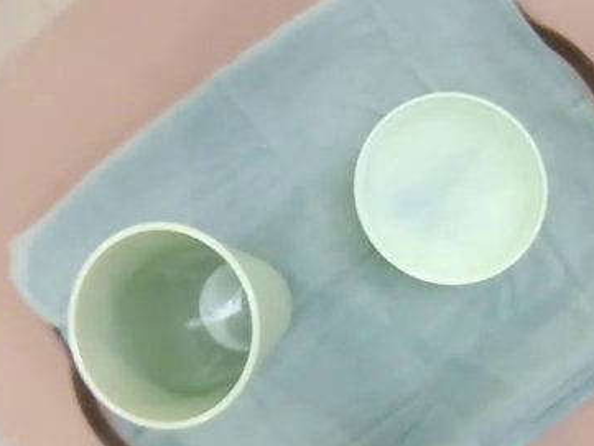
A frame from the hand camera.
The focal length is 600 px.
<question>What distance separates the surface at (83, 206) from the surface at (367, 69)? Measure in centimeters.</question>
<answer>22 cm.</answer>
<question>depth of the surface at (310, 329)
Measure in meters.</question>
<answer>0.39 m.</answer>
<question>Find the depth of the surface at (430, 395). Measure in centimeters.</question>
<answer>38 cm.</answer>
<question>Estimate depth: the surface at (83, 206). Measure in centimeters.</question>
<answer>41 cm.</answer>
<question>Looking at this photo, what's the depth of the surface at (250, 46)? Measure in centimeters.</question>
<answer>42 cm.</answer>
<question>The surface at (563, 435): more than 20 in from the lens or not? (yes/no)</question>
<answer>No.</answer>
